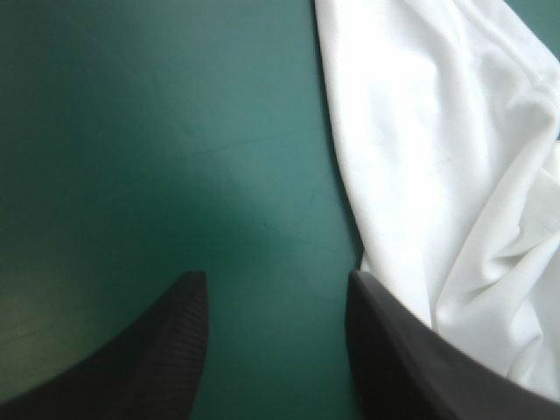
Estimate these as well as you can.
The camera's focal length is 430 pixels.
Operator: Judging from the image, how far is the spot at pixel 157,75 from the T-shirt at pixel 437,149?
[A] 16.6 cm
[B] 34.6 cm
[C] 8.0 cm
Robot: [A] 16.6 cm
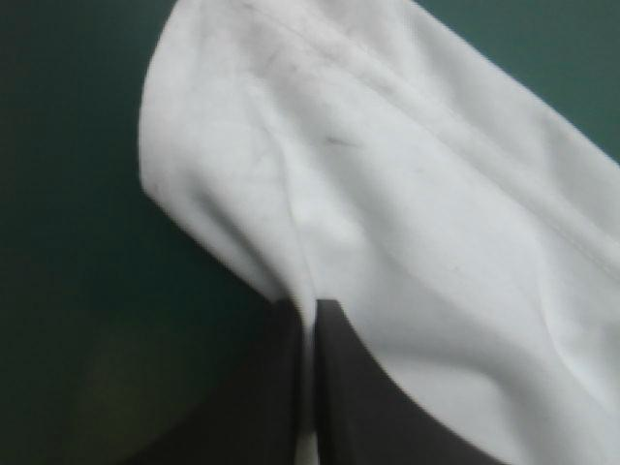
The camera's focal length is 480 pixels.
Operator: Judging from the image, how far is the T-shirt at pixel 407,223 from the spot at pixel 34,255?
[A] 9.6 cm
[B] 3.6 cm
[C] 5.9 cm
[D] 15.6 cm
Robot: [A] 9.6 cm
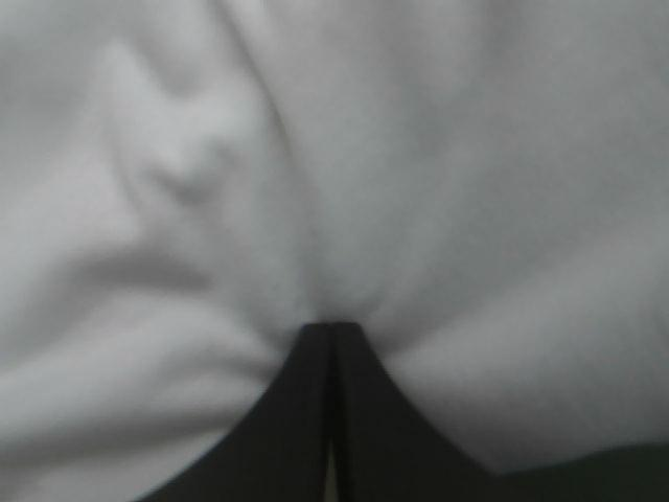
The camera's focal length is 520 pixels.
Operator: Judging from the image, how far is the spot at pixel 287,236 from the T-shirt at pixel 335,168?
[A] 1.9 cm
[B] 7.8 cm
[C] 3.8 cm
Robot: [A] 1.9 cm
